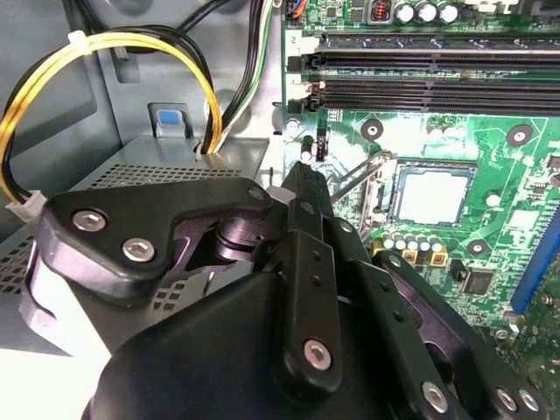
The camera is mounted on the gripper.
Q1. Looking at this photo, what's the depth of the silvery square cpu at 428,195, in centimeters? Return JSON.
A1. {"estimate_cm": 19.8}

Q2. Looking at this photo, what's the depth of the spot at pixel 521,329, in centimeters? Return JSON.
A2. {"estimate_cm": 22.8}

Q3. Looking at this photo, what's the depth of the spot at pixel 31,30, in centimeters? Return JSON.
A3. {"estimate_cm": 15.3}

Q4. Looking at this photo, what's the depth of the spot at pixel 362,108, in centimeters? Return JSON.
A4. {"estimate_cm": 17.8}

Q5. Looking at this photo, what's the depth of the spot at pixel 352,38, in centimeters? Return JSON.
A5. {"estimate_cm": 15.3}

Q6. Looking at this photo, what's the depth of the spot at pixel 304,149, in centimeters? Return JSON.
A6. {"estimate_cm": 19.4}

